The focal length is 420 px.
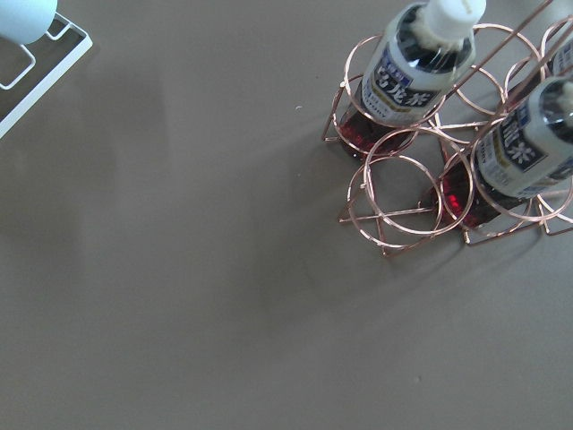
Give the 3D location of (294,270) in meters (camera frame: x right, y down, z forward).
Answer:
(0.007, 0.053, 0.412)

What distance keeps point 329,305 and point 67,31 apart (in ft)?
1.323

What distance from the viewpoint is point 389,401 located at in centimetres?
38.7

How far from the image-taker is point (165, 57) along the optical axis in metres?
0.462

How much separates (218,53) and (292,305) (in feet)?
0.947

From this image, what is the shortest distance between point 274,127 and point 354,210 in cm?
12.5

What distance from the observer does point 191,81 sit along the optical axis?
0.457 meters

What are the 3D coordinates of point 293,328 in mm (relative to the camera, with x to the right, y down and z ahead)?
(6, 106, 398)

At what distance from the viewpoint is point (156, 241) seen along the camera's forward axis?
41.0 cm

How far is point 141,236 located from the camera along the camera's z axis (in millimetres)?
411

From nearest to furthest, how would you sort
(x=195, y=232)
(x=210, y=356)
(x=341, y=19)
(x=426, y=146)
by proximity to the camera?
(x=210, y=356)
(x=195, y=232)
(x=426, y=146)
(x=341, y=19)

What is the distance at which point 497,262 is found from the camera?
16.87 inches

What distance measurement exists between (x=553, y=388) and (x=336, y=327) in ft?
0.718

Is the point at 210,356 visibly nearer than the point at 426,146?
Yes

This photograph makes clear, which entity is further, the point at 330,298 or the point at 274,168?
the point at 274,168

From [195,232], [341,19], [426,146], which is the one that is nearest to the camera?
[195,232]

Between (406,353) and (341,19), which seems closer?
(406,353)

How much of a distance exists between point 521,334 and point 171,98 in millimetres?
435

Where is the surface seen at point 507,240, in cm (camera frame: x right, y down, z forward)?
(23.0, 2.4, 43.6)

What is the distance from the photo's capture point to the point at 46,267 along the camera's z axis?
397 mm

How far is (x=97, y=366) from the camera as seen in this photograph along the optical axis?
377 millimetres

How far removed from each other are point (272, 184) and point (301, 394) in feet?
0.672

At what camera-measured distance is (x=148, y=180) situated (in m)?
0.425
